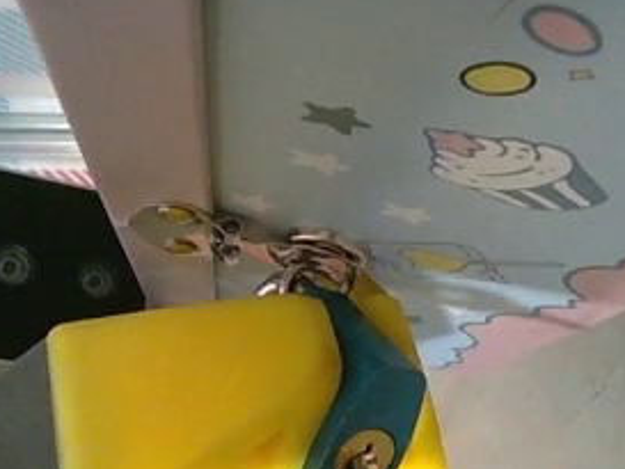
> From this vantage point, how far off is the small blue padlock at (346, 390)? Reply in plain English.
The camera sees the small blue padlock at (346, 390) at a depth of 0.109 m.
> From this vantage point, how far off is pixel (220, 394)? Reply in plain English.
The camera sees pixel (220, 394) at a depth of 0.110 m.
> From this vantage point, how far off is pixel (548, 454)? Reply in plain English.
The camera sees pixel (548, 454) at a depth of 0.250 m.
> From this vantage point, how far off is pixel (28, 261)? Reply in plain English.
The camera sees pixel (28, 261) at a depth of 0.188 m.
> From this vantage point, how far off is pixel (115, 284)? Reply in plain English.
The camera sees pixel (115, 284) at a depth of 0.197 m.
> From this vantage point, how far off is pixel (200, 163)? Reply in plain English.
The camera sees pixel (200, 163) at a depth of 0.111 m.
